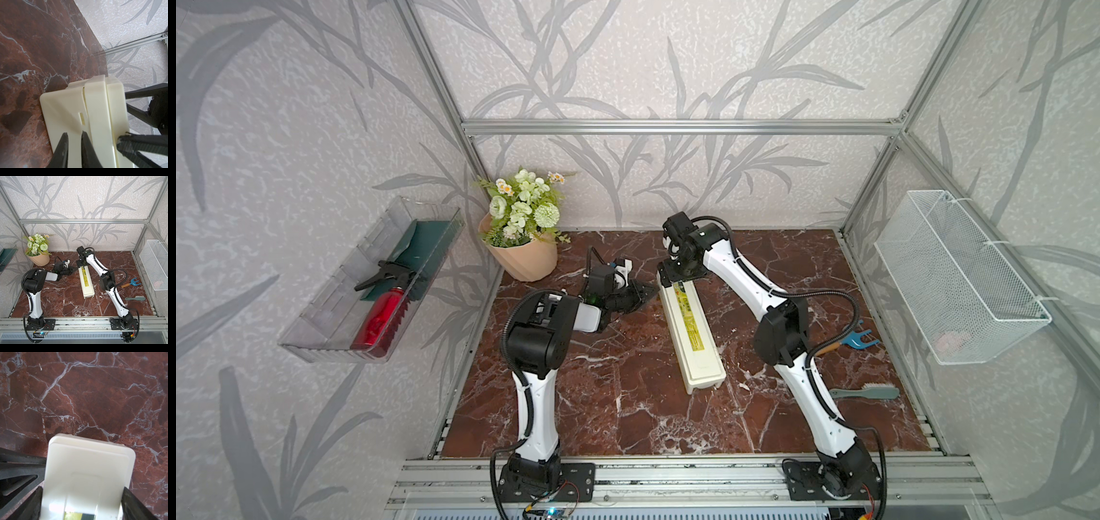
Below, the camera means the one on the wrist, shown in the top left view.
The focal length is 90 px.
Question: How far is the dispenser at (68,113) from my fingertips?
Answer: 23 millimetres in a straight line.

